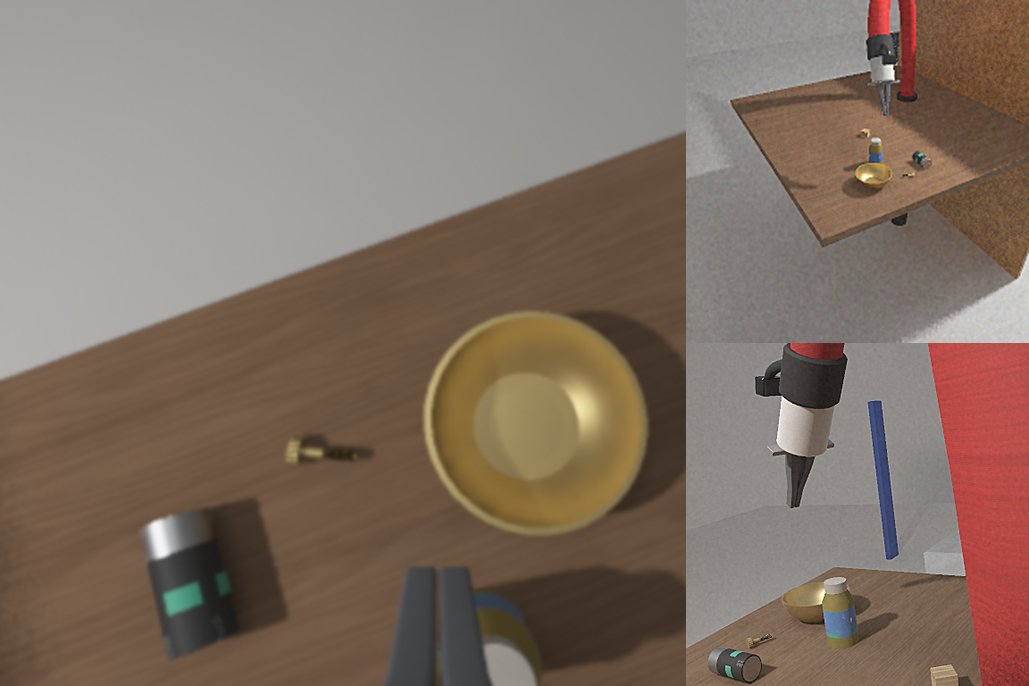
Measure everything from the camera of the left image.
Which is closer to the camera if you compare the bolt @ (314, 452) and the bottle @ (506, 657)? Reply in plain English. Depth-wise, of the bolt @ (314, 452) and the bottle @ (506, 657), the nearer is the bottle.
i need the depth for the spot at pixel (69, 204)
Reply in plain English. The distance from the camera to the spot at pixel (69, 204) is 126.1 centimeters.
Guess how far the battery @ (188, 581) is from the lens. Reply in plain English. The battery @ (188, 581) has a depth from the camera of 30.2 centimeters.
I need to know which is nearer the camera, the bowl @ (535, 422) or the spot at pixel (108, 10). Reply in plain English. Of the bowl @ (535, 422) and the spot at pixel (108, 10), the lower depth value goes to the bowl @ (535, 422).
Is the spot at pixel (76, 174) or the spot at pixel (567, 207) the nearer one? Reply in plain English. In the depth comparison of the spot at pixel (76, 174) and the spot at pixel (567, 207), the closer one is the spot at pixel (567, 207).
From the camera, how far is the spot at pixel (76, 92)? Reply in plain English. The distance between the lens and the spot at pixel (76, 92) is 131.9 centimeters.
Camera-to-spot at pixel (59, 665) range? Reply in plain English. In this image, the depth of the spot at pixel (59, 665) is roughly 33.5 centimeters.
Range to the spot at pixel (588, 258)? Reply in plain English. The z-distance from the camera to the spot at pixel (588, 258) is 33.5 centimeters.
